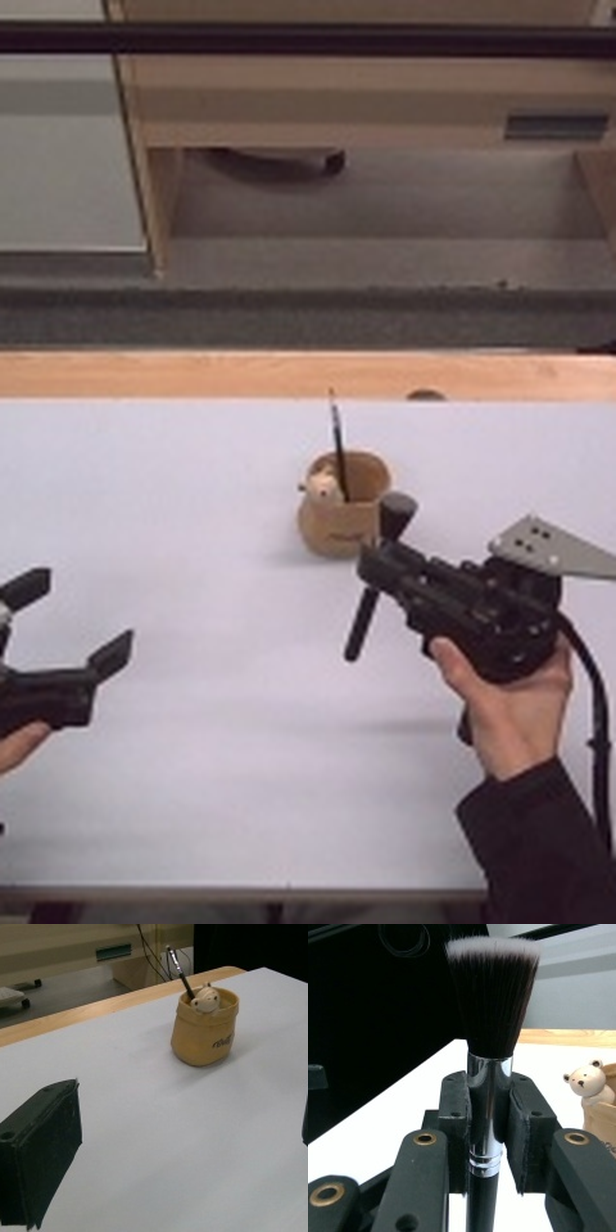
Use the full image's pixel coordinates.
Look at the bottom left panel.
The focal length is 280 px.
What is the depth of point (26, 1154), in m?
0.064
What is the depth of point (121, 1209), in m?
0.222
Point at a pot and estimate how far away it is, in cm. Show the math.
Position in the image: (204, 1026)
Edge pixels: (176, 1021), (233, 1031)
Size in the image = sqrt((233 - 176)**2 + (1031 - 1021)**2) = 58 px
Actual size ~ 7.3 cm
Distance = focal length * actual size / size in the image = 280 * 7.3 / 58 = 35.2 cm
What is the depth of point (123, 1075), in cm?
35.0
